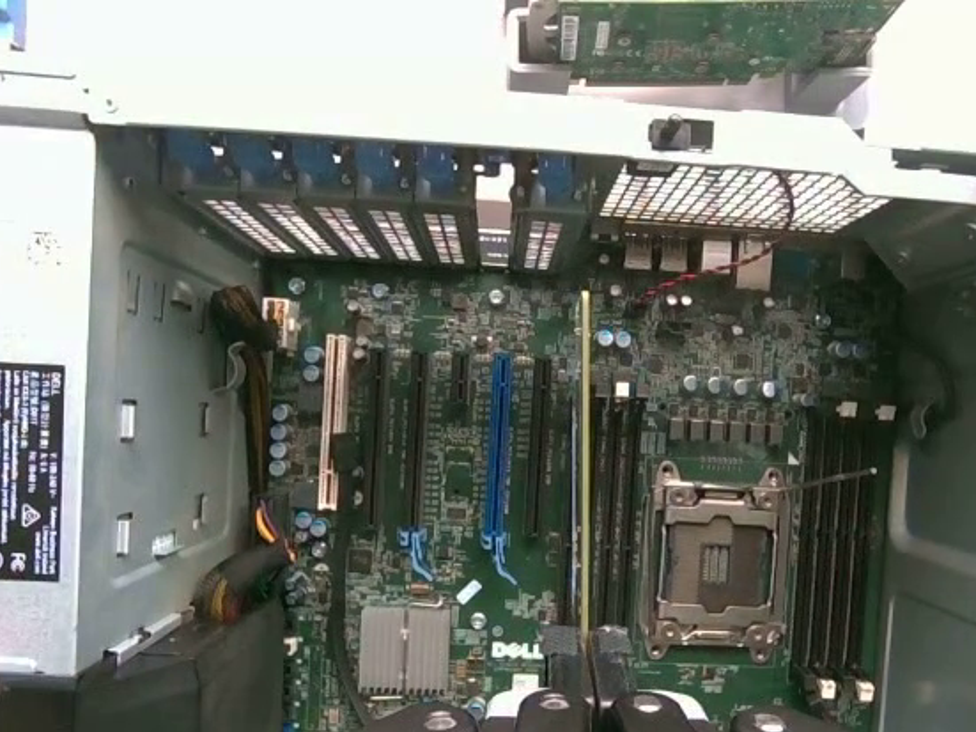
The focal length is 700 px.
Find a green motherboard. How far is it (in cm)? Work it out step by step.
Pixel: (635, 43)
Endpoints: (558, 42), (872, 42)
Size in the image = 872 - 558 = 314 px
True size ≈ 14.5 cm
Distance from the camera = focal length × true size / size in the image = 700 × 14.5 / 314 = 32.3 cm
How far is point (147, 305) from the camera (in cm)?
24.0
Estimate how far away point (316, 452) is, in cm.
35.1
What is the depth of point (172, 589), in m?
0.269
